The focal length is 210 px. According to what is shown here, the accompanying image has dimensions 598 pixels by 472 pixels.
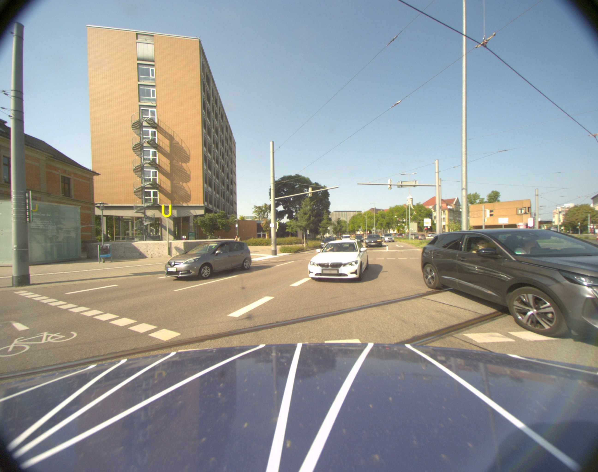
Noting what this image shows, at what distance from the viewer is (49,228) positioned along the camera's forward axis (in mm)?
14502

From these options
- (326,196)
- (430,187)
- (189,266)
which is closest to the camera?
(189,266)

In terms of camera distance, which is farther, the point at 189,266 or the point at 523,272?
the point at 189,266

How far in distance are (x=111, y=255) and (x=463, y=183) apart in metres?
21.9

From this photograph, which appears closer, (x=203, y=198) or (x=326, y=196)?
(x=203, y=198)

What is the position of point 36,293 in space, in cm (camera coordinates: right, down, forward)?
(-987, 205, 786)

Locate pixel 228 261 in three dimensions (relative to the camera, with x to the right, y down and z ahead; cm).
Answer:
(-339, 111, 990)

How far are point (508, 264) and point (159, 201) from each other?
45.0m

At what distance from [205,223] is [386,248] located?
29.9m

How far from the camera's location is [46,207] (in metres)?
14.3

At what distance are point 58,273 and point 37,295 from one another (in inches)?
214

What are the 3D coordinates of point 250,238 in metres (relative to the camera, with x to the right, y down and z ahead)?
(-10.60, -0.04, 44.52)

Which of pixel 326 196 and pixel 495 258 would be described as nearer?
pixel 495 258

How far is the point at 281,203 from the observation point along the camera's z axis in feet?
225

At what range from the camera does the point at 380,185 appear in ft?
57.2

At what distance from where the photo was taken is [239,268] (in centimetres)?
1068

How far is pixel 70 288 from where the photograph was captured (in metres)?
8.48

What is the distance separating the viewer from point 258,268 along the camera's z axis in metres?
12.7

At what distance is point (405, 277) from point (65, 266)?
2042 cm

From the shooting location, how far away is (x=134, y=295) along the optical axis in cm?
693

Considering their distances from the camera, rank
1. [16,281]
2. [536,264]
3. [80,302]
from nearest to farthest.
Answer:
1. [536,264]
2. [80,302]
3. [16,281]

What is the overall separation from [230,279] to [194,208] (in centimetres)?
3461

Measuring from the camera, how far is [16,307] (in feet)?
20.0
